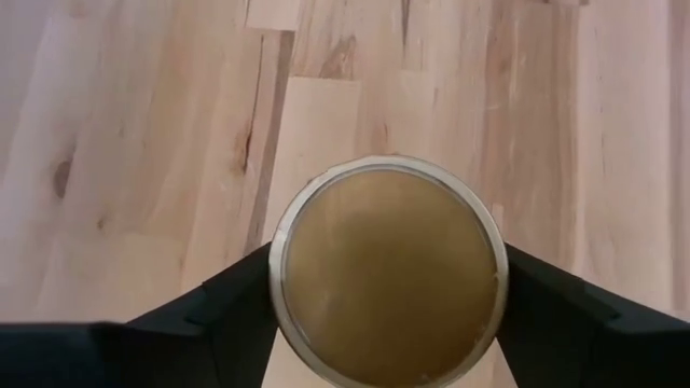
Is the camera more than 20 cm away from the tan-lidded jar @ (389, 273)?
no
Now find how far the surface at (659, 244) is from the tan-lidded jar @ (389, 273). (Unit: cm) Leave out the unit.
18
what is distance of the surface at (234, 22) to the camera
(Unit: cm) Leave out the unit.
23
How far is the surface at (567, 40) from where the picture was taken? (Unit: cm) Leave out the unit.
21
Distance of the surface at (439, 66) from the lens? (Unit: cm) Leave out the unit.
21
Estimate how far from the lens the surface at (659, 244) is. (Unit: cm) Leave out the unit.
19
